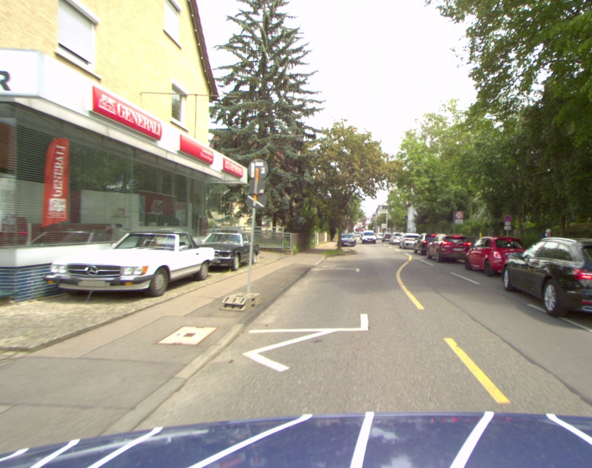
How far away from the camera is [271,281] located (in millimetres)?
11392

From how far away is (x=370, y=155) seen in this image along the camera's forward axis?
22152 mm

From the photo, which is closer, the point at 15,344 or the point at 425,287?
the point at 15,344

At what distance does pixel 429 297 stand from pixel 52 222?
26.9 ft

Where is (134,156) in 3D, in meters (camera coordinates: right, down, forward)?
(-4.22, -2.13, 10.90)

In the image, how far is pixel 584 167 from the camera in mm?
14008

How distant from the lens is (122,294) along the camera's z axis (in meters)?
7.22

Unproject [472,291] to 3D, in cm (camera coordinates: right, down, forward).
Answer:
(494, 160, 905)

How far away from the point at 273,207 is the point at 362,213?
3586 centimetres

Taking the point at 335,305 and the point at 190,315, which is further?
the point at 335,305

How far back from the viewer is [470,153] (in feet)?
72.6

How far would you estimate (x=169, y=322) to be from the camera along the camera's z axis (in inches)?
261

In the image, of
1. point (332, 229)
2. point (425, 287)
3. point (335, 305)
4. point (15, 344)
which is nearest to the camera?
point (15, 344)

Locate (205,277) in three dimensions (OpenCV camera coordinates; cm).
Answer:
(-236, 122, 1052)

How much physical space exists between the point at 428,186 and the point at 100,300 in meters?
41.5

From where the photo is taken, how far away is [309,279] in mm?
12845

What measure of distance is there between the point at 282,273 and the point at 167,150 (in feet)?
18.3

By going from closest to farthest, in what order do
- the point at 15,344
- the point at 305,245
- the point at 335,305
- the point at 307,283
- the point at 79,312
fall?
the point at 15,344 → the point at 79,312 → the point at 335,305 → the point at 307,283 → the point at 305,245

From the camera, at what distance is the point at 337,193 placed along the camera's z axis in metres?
23.9

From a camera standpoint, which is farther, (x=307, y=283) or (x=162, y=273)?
(x=307, y=283)

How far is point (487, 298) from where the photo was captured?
7965 millimetres

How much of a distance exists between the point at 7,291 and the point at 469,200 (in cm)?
3778

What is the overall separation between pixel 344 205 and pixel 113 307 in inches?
762
